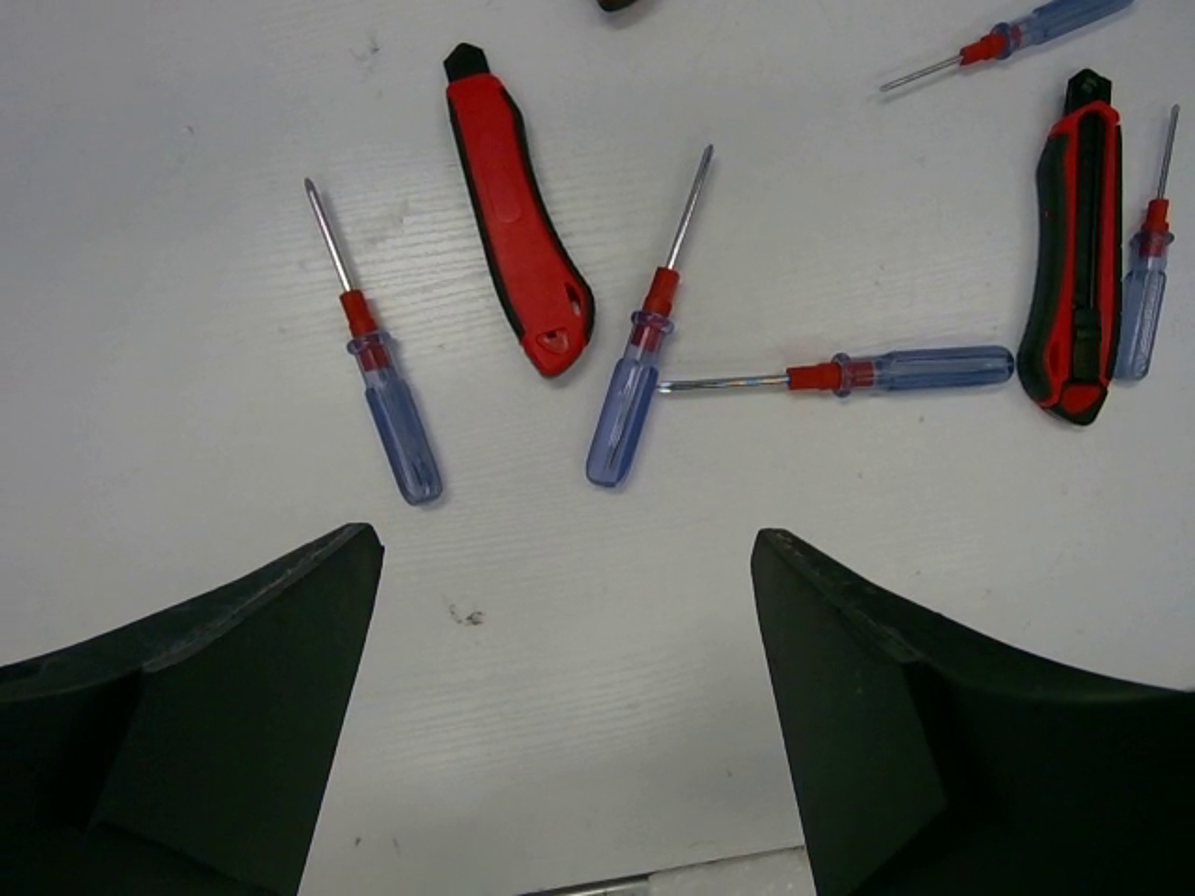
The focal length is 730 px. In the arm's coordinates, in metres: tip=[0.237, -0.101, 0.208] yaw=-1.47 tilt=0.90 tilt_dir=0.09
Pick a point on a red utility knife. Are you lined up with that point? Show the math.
Red utility knife: pixel (546, 297)
Spot straight below the gripper: (569, 502)
Gap right in the image ~ -0.011 m
Gap up in the image ~ 0.092 m
Image right, in the arm's axes = (cos(yaw), sin(yaw)) = (cos(-1.47), sin(-1.47)) = (0.101, -0.995)
Image up, in the arm's axes = (-sin(yaw), cos(yaw)) = (0.995, 0.101)
Move = gap right * image right + gap up * image up = -0.011 * (0.101, -0.995) + 0.092 * (0.995, 0.101) = (0.090, 0.020) m
New position = tip + move = (0.237, -0.101) + (0.090, 0.020) = (0.327, -0.081) m
Distance to move = sqrt(0.090**2 + 0.020**2) = 0.092 m
Lined up (within 0.02 m)? 0.092 >= 0.02, so no
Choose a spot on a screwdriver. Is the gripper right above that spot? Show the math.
Screwdriver: pixel (387, 392)
Spot straight below the gripper: (569, 502)
Gap right in the image ~ -0.082 m
Gap up in the image ~ 0.050 m
Image right, in the arm's axes = (cos(yaw), sin(yaw)) = (cos(-1.47), sin(-1.47)) = (0.101, -0.995)
Image up, in the arm's axes = (-sin(yaw), cos(yaw)) = (0.995, 0.101)
Move = gap right * image right + gap up * image up = -0.082 * (0.101, -0.995) + 0.050 * (0.995, 0.101) = (0.041, 0.087) m
New position = tip + move = (0.237, -0.101) + (0.041, 0.087) = (0.278, -0.014) m
Distance to move = sqrt(0.041**2 + 0.087**2) = 0.096 m
Lined up (within 0.02 m)? 0.096 >= 0.02, so no
